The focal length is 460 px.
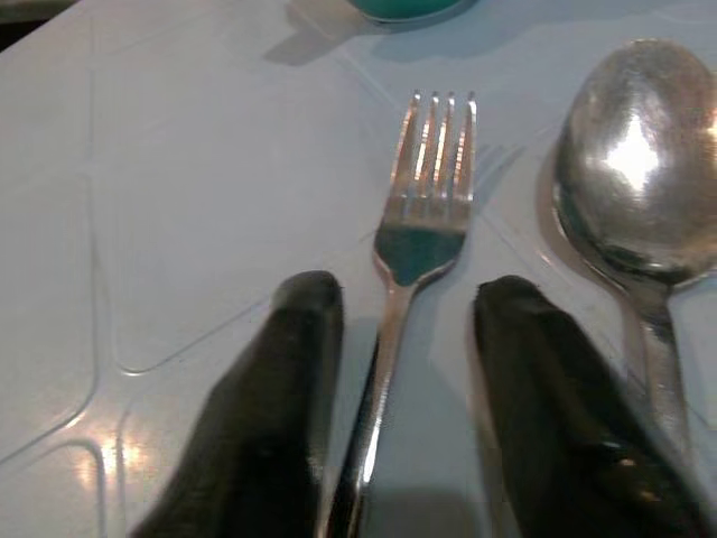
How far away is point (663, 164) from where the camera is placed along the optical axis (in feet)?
0.314

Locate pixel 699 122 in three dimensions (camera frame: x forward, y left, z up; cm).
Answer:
(9.6, -7.3, 2.9)

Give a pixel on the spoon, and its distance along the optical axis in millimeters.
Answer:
[633,179], 97 millimeters

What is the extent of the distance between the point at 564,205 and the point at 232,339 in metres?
0.086

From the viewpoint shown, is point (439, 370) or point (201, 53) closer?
point (439, 370)

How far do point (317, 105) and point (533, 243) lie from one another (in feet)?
0.305

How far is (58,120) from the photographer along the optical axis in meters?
0.193

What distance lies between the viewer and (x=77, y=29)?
10.16 inches

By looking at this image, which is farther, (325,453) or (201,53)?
(201,53)

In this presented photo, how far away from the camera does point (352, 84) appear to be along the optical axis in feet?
0.546

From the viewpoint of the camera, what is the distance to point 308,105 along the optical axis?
163 millimetres

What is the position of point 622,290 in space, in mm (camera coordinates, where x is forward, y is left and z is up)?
(98, -57, -6)

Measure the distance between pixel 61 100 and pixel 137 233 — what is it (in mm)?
113

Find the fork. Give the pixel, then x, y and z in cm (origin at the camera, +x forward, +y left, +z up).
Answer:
(417, 235), at (11.3, -1.5, 0.6)

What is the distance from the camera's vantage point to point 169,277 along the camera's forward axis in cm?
12.6

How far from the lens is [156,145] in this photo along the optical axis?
167 millimetres

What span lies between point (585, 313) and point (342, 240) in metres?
0.061

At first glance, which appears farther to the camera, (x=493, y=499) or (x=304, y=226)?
(x=304, y=226)

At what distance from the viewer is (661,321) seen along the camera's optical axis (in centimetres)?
9.1
